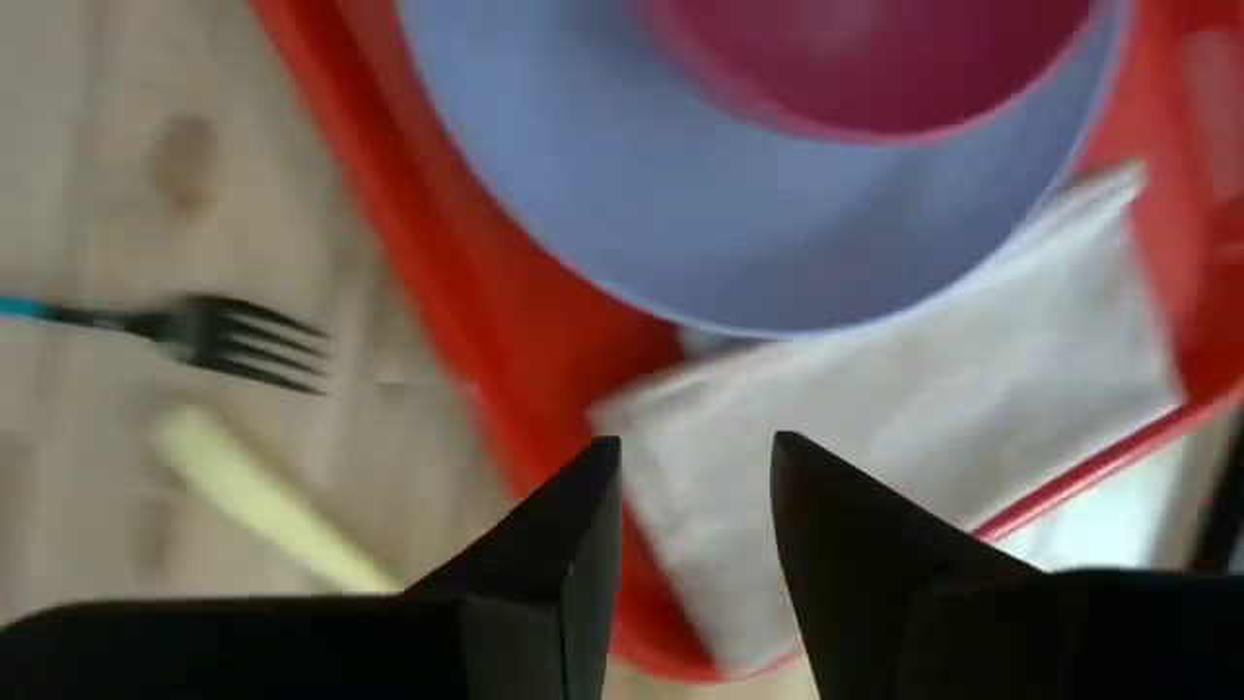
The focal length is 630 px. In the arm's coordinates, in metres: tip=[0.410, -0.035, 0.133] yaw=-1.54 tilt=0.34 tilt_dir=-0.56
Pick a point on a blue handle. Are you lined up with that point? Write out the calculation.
Blue handle: pixel (20, 308)
Going straight down, the gripper lands at: (594, 372)
Gap right in the picture ≈ -0.185 m
Gap up in the picture ≈ 0.025 m
Picture right, in the arm's axes = (cos(yaw), sin(yaw)) = (cos(-1.54), sin(-1.54)) = (0.031, -1.000)
Picture up, in the arm's axes = (-sin(yaw), cos(yaw)) = (1.000, 0.031)
Move = gap right * picture right + gap up * picture up = -0.185 * (0.031, -1.000) + 0.025 * (1.000, 0.031) = (0.019, 0.186) m
Goal = tip + move = (0.410, -0.035) + (0.019, 0.186) = (0.429, 0.151) m
Distance to move = sqrt(0.019^2 + 0.186^2) = 0.187 m
Lined up (within 0.02 m)? 0.187 >= 0.02, so no
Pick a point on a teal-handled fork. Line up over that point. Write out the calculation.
Teal-handled fork: pixel (226, 337)
Going straight down, the gripper lands at: (594, 372)
Gap right in the picture ≈ -0.128 m
Gap up in the picture ≈ 0.015 m
Picture right, in the arm's axes = (cos(yaw), sin(yaw)) = (cos(-1.54), sin(-1.54)) = (0.031, -1.000)
Picture up, in the arm's axes = (-sin(yaw), cos(yaw)) = (1.000, 0.031)
Move = gap right * picture right + gap up * picture up = -0.128 * (0.031, -1.000) + 0.015 * (1.000, 0.031) = (0.011, 0.128) m
Goal = tip + move = (0.410, -0.035) + (0.011, 0.128) = (0.421, 0.093) m
Distance to move = sqrt(0.011^2 + 0.128^2) = 0.128 m
Lined up to begin with (within 0.02 m)? 0.128 >= 0.02, so no
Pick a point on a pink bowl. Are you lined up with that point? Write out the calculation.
Pink bowl: pixel (875, 70)
Going straight down, the gripper lands at: (594, 372)
Gap right in the picture ≈ 0.086 m
Gap up in the picture ≈ 0.102 m
Picture right, in the arm's axes = (cos(yaw), sin(yaw)) = (cos(-1.54), sin(-1.54)) = (0.031, -1.000)
Picture up, in the arm's axes = (-sin(yaw), cos(yaw)) = (1.000, 0.031)
Move = gap right * picture right + gap up * picture up = 0.086 * (0.031, -1.000) + 0.102 * (1.000, 0.031) = (0.105, -0.083) m
Goal = tip + move = (0.410, -0.035) + (0.105, -0.083) = (0.515, -0.118) m
Distance to move = sqrt(0.105^2 + (-0.083)^2) = 0.134 m
Lined up (within 0.02 m)? 0.134 >= 0.02, so no
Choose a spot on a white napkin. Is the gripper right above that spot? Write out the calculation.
White napkin: pixel (974, 391)
Going straight down, the gripper lands at: (594, 372)
Gap right in the picture ≈ 0.163 m
Gap up in the picture ≈ -0.011 m
Picture right, in the arm's axes = (cos(yaw), sin(yaw)) = (cos(-1.54), sin(-1.54)) = (0.031, -1.000)
Picture up, in the arm's axes = (-sin(yaw), cos(yaw)) = (1.000, 0.031)
Move = gap right * picture right + gap up * picture up = 0.163 * (0.031, -1.000) + (-0.011) * (1.000, 0.031) = (-0.006, -0.163) m
Goal = tip + move = (0.410, -0.035) + (-0.006, -0.163) = (0.404, -0.198) m
Distance to move = sqrt((-0.006)^2 + (-0.163)^2) = 0.163 m
Lined up (within 0.02 m)? 0.163 >= 0.02, so no
